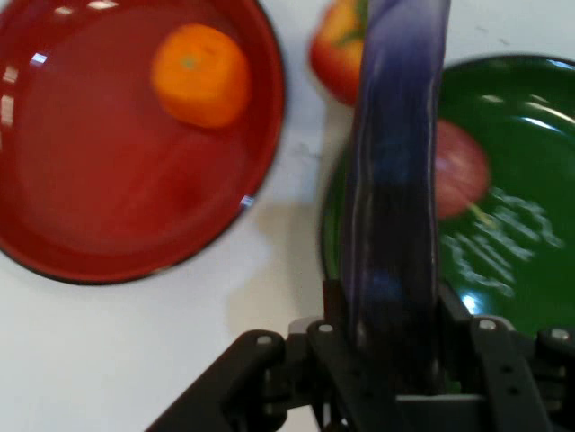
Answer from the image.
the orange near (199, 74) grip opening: 69 mm
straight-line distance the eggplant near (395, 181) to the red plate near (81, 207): 301 mm
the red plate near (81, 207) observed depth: 402 mm
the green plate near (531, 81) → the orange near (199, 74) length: 219 mm
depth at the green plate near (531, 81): 365 mm
